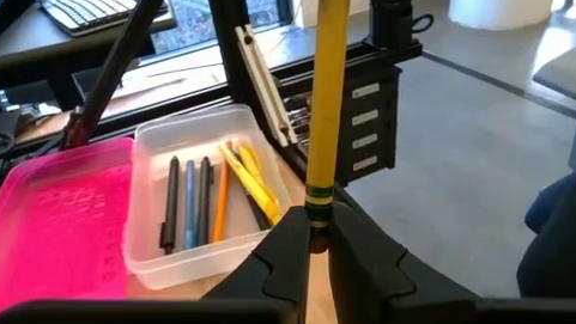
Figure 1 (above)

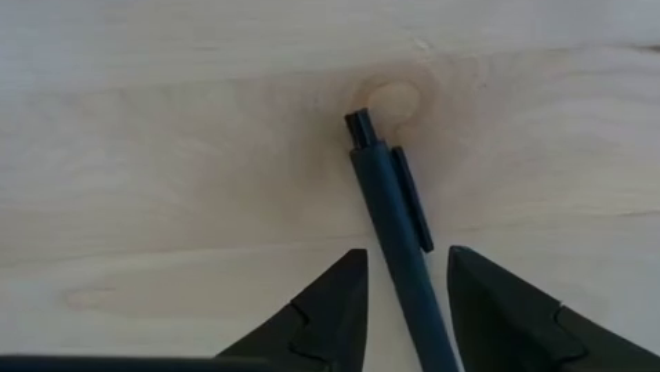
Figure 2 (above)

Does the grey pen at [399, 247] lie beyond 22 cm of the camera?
Nope.
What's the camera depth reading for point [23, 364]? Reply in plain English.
Point [23, 364] is at a depth of 3.7 cm.
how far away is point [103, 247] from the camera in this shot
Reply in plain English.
The range from the camera to point [103, 247] is 13.0 cm.
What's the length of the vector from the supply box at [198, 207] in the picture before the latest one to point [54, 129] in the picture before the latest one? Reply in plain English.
The 3D distance between the supply box at [198, 207] in the picture before the latest one and point [54, 129] in the picture before the latest one comes to 28.4 cm.
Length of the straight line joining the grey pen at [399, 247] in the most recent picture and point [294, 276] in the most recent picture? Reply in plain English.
The distance from the grey pen at [399, 247] in the most recent picture to point [294, 276] in the most recent picture is 3.2 cm.
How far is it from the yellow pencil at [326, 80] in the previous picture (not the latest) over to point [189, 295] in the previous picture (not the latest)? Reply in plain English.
The 3D distance between the yellow pencil at [326, 80] in the previous picture (not the latest) and point [189, 295] in the previous picture (not the latest) comes to 24.9 cm.
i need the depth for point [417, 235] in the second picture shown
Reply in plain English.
The camera sees point [417, 235] in the second picture shown at a depth of 12.2 cm.
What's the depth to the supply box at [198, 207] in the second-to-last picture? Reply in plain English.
The depth of the supply box at [198, 207] in the second-to-last picture is 35.6 cm.
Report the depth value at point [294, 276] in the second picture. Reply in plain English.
From where the picture was taken, point [294, 276] in the second picture is about 12.9 cm away.
